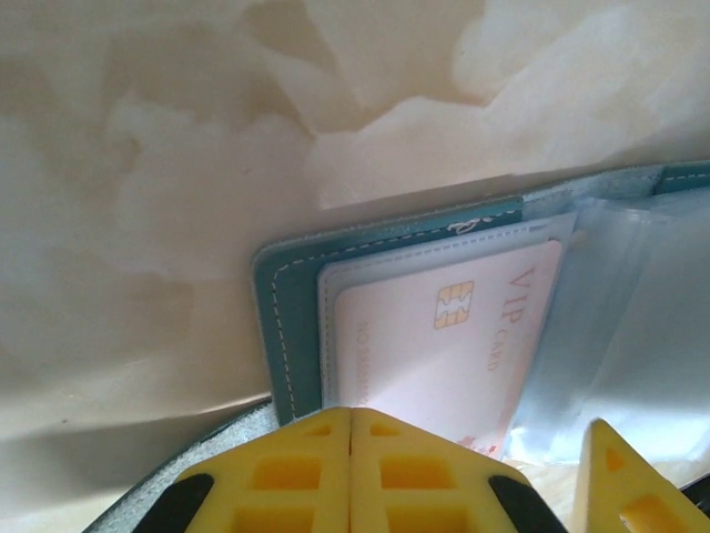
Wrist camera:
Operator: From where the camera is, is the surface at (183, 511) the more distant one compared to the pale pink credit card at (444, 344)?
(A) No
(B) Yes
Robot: A
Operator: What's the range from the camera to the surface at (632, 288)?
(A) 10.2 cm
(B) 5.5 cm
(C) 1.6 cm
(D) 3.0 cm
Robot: A
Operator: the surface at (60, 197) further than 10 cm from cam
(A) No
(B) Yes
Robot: A
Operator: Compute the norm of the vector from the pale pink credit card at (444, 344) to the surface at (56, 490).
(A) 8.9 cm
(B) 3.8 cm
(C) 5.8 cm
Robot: A
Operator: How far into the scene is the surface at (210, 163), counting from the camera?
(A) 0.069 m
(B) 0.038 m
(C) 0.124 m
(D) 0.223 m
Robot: A
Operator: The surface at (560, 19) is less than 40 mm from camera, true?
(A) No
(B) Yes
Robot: A
